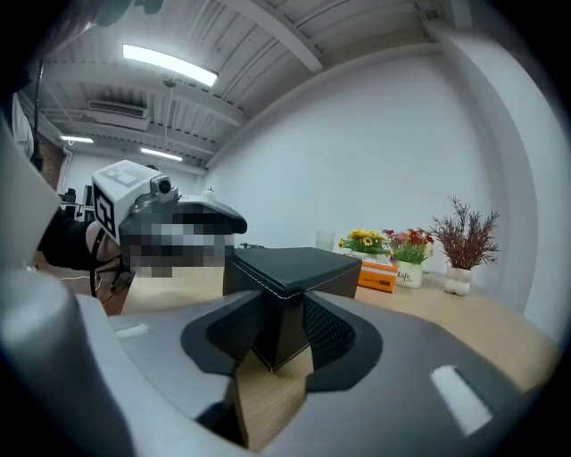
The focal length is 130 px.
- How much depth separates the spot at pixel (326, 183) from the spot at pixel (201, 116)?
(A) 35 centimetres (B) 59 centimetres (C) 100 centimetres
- C
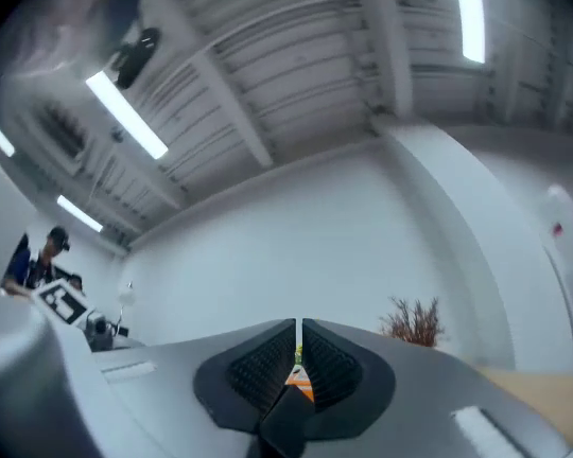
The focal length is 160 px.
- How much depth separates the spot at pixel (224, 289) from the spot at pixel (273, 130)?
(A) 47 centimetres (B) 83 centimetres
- A
